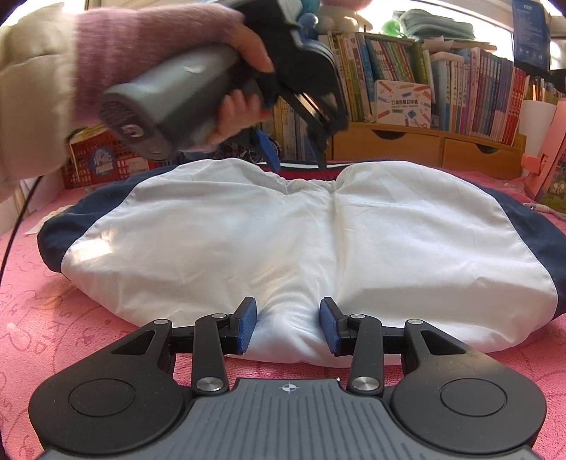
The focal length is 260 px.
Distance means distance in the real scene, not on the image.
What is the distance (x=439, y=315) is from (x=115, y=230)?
22.0cm

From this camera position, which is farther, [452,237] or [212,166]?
[212,166]

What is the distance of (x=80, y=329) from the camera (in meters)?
0.143

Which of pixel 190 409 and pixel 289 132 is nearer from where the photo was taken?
pixel 190 409

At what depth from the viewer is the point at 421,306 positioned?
5.00 inches

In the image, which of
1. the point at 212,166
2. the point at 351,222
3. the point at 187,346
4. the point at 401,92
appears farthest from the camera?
the point at 401,92

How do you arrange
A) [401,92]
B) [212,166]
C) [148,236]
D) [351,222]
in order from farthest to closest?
1. [401,92]
2. [212,166]
3. [351,222]
4. [148,236]

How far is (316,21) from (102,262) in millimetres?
539

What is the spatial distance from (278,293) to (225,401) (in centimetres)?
10.2

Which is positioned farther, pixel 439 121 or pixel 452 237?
pixel 439 121

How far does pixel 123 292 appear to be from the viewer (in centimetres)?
14.2

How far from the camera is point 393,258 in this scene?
0.495 feet

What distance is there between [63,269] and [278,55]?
23.2 cm

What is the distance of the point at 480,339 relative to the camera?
109 mm

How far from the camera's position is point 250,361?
126mm

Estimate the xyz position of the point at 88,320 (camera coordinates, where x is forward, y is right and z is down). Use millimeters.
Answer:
(153, -152, 57)

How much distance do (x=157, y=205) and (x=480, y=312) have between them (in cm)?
23.4

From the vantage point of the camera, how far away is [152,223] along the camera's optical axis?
0.582 ft

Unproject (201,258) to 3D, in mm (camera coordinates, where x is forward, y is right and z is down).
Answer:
(164, -56, 9)

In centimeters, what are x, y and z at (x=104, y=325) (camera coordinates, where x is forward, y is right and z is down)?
(15.0, -13.2, 5.8)

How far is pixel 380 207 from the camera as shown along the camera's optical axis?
19.3cm

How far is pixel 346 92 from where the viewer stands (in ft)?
1.593

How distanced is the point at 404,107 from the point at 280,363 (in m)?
0.501
